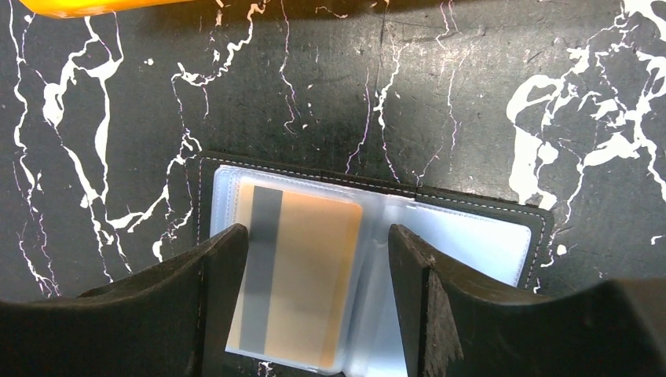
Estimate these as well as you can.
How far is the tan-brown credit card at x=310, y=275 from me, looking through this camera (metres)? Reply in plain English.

Depth: 0.160 metres.

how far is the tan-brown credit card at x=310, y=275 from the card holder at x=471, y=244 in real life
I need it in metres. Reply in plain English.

I'd say 0.074 metres.

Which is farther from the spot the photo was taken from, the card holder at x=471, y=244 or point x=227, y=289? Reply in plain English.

The card holder at x=471, y=244 sits farther back.

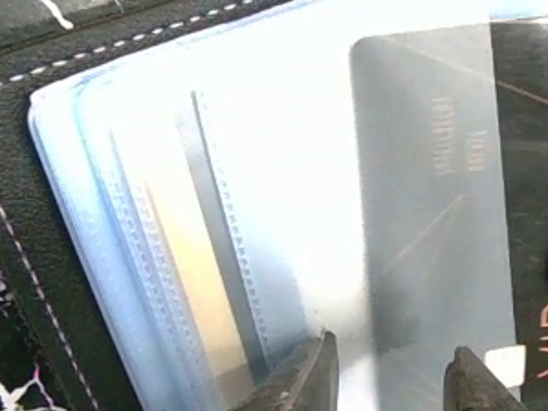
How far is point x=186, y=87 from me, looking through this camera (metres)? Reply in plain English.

Depth: 0.124 metres.

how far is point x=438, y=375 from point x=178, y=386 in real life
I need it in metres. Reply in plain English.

I'd say 0.056 metres.

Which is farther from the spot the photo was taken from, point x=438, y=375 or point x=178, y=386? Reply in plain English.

Point x=438, y=375 sits farther back.

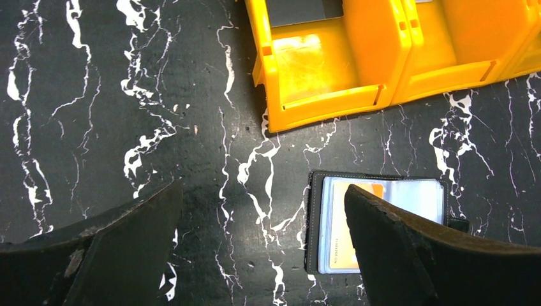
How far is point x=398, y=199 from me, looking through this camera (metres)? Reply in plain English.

Depth: 0.287 metres.

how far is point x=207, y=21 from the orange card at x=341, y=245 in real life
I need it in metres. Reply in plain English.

I'd say 0.262 metres.

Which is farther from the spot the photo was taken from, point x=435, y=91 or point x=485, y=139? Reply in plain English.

Point x=485, y=139 sits farther back.

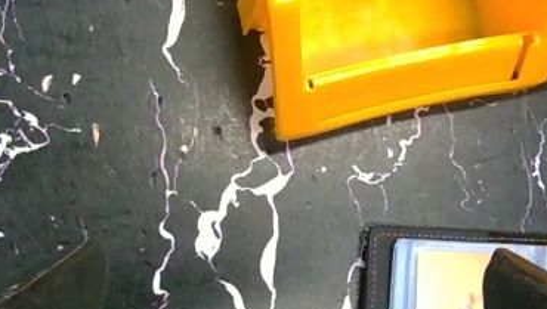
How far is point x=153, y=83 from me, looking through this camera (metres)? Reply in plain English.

Depth: 0.277 metres.

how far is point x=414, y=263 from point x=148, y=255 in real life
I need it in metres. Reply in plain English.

I'd say 0.114 metres.

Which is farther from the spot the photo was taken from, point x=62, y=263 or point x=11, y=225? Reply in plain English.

Point x=11, y=225 sits farther back.

